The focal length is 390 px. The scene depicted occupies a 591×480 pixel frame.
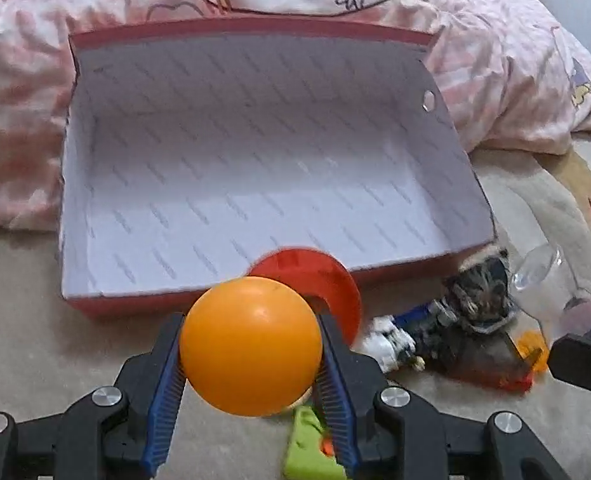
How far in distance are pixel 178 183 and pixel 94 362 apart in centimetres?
13.9

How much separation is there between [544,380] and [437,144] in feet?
0.676

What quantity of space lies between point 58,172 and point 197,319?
9.09 inches

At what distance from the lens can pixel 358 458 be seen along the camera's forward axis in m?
0.069

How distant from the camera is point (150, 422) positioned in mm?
73

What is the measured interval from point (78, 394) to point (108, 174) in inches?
6.29

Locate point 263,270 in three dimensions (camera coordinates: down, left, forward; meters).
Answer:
(0.016, 0.016, 0.200)

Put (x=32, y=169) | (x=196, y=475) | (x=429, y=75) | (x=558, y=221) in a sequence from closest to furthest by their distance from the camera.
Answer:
(x=196, y=475) → (x=32, y=169) → (x=429, y=75) → (x=558, y=221)

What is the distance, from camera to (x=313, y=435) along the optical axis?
0.584 ft

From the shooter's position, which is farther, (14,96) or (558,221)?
(558,221)

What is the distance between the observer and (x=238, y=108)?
30.8 centimetres

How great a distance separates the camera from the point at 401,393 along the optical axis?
83 mm

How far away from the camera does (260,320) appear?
0.308 ft

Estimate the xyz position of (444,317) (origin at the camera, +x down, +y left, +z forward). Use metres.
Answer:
(0.046, -0.088, 0.214)

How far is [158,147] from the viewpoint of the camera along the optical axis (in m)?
0.278

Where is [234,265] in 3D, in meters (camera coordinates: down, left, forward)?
(0.017, 0.040, 0.256)

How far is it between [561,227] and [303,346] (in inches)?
14.52

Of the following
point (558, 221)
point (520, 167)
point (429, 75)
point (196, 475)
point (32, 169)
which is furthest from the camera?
point (520, 167)

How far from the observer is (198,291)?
0.646 ft

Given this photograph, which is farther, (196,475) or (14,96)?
(14,96)

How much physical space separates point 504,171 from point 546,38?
27.8 cm

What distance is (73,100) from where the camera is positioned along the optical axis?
0.724 ft

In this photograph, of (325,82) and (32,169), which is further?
(325,82)
